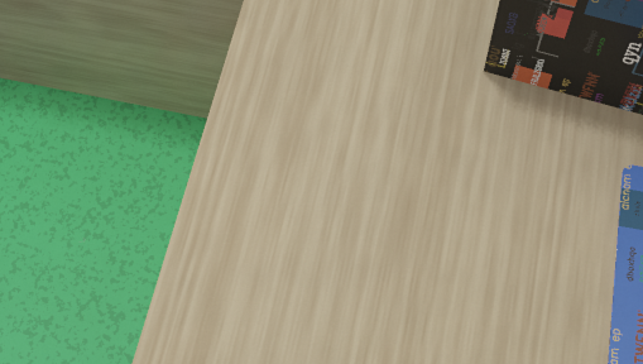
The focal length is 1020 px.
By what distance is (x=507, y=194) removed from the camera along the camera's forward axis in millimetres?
357

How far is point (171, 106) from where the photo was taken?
25.44 inches

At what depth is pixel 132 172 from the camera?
0.634 metres

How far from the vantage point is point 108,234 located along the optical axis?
0.614m

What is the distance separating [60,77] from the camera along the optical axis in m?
0.647

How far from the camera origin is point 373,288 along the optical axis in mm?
341

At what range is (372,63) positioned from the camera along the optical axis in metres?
0.384

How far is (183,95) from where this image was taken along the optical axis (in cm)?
63.0

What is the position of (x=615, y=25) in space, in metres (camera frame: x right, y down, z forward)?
(0.094, -0.050, 0.335)

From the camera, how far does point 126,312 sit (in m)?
0.590
